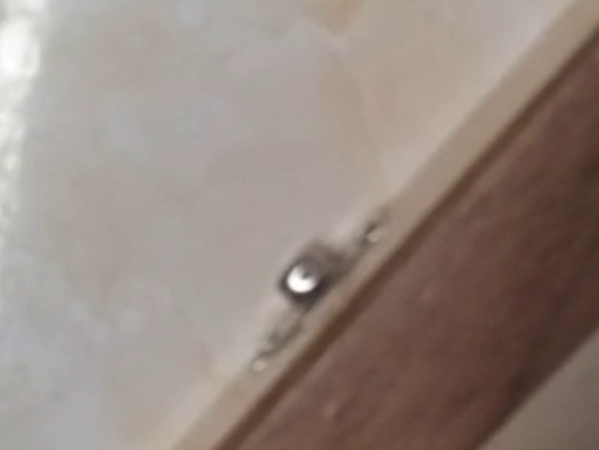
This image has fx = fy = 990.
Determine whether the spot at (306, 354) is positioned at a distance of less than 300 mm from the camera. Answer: Yes
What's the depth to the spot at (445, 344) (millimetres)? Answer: Roughly 108 mm from the viewpoint.
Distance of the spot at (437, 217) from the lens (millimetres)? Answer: 106 mm or so.
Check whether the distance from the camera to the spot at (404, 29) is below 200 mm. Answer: Yes
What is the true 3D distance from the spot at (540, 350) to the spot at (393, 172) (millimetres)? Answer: I'd say 33 mm.
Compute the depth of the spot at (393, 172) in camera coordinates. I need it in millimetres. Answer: Depth: 128 mm.
